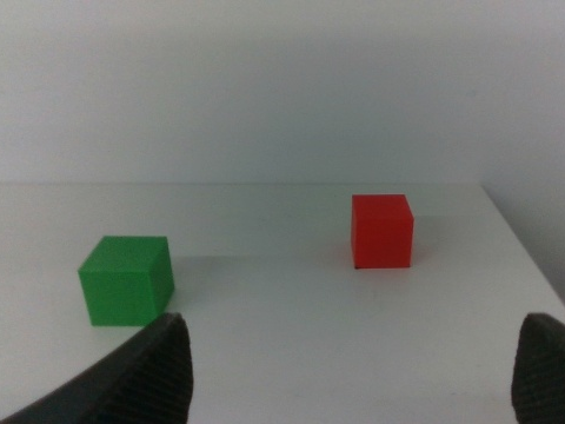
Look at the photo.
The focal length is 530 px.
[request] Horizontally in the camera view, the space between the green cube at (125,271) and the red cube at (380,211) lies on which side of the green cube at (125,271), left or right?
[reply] right
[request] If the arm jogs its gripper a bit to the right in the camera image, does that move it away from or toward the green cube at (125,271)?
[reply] away from
